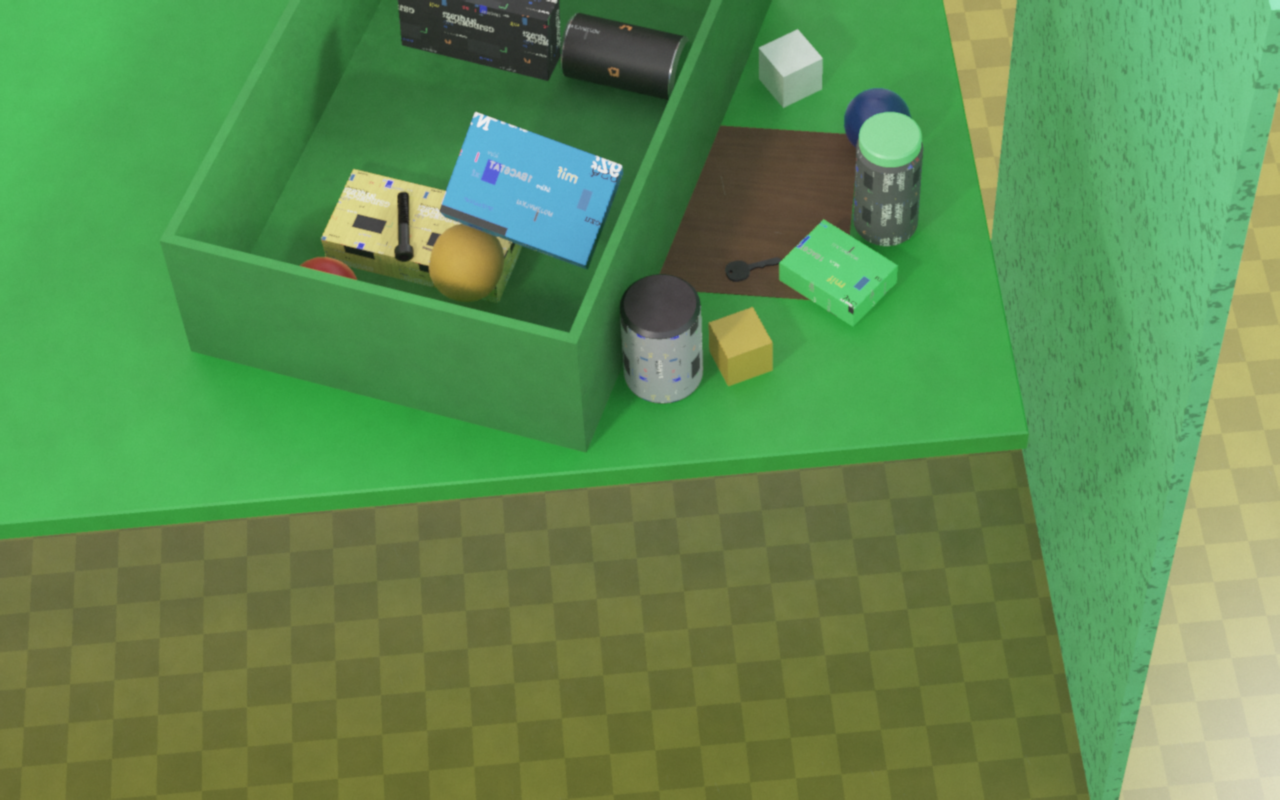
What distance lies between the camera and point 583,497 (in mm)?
3545

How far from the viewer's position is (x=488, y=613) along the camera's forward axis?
3452 mm

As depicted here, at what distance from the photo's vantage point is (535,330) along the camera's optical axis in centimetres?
246.5

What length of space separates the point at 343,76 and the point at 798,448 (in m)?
0.650

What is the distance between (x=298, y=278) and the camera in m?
2.515

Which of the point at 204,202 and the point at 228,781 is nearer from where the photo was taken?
the point at 204,202

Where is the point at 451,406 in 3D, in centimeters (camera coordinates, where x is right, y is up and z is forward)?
(-17.5, -0.6, 260.5)

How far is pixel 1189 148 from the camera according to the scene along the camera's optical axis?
96.53 inches

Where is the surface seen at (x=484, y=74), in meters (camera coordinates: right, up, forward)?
(-0.159, 0.333, 2.864)

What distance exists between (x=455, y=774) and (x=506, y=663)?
0.526ft

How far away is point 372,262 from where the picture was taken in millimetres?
2705

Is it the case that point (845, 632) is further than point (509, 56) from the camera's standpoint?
Yes

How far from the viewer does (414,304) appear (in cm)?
248.8

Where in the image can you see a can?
[661,338]

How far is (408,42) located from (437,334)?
1.402 feet

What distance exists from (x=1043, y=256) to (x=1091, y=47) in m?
0.451

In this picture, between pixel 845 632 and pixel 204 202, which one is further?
pixel 845 632

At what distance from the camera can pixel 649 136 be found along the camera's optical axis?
9.212 feet

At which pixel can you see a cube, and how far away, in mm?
(790,68), 2796 mm
